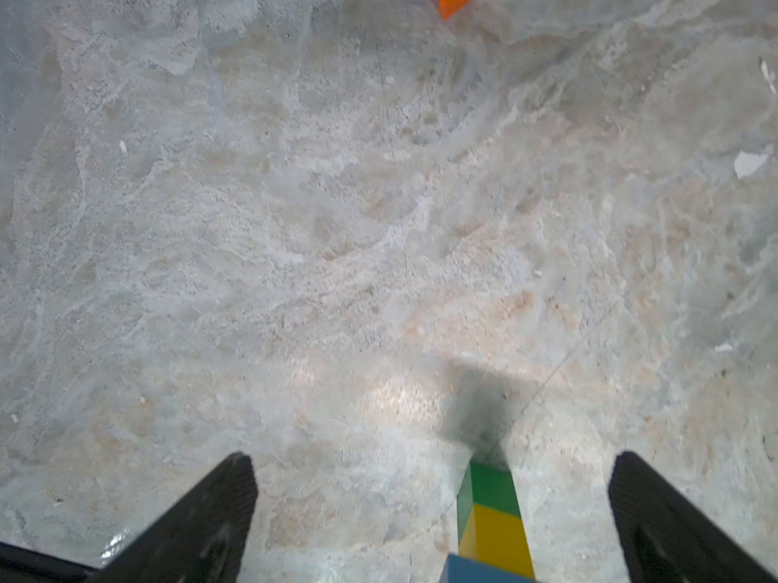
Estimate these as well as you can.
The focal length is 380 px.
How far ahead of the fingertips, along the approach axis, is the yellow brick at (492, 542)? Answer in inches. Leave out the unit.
2
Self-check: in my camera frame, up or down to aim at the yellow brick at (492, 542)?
down
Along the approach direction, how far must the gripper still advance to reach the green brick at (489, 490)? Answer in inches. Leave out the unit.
4
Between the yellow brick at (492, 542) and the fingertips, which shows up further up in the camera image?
the fingertips
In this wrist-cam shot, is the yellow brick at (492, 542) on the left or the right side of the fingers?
right
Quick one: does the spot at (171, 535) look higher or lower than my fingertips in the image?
lower
